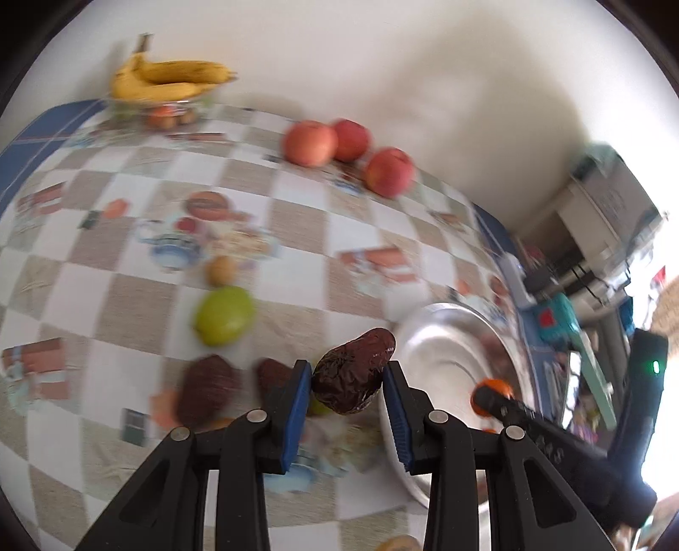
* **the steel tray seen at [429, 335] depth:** 10.6 inches.
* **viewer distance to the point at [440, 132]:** 16.4 inches.
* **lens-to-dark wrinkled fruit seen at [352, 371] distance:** 4.5 inches.
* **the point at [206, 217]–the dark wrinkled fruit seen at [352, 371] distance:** 8.0 inches.
